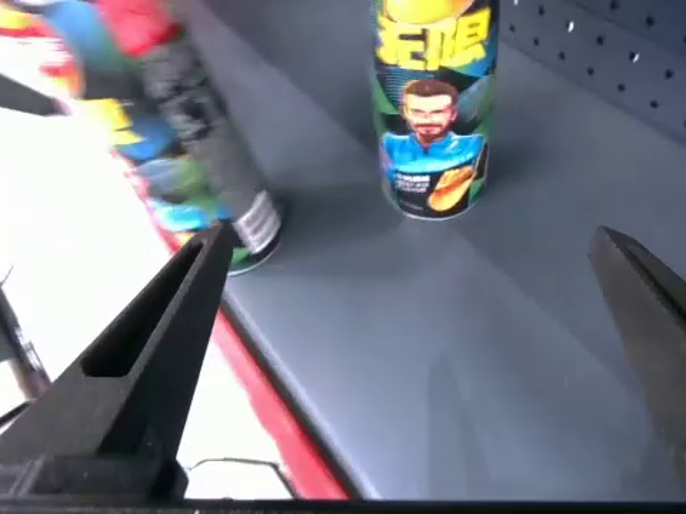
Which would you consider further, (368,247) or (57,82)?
(368,247)

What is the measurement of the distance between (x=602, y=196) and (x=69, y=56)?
27.3 cm

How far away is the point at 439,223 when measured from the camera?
0.924ft

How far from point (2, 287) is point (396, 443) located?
444 millimetres

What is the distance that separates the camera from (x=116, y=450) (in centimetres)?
7.0

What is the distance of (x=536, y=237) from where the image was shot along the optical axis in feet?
0.87

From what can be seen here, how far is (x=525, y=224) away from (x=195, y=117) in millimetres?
188

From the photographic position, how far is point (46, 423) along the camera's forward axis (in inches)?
2.76

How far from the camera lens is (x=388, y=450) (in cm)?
22.1

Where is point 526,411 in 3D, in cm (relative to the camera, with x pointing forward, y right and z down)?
(22.0, 8.9, 7.5)

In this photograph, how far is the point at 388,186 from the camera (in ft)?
0.94

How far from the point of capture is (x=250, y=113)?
371 mm

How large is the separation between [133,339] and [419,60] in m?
0.15

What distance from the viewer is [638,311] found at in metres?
0.10

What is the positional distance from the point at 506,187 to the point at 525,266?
0.06 m

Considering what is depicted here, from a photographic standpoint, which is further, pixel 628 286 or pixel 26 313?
pixel 26 313

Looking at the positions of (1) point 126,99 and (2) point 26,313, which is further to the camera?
(2) point 26,313

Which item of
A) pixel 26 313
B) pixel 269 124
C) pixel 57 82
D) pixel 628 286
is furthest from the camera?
pixel 26 313

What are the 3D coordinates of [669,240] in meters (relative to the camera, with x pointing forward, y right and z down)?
(0.252, 0.185, -0.009)

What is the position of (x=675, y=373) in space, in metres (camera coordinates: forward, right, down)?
(0.083, 0.062, 0.022)

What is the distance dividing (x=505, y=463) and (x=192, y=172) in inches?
7.68

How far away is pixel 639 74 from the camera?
0.29 m

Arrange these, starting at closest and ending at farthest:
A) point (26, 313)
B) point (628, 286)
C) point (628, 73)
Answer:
point (628, 286) < point (628, 73) < point (26, 313)
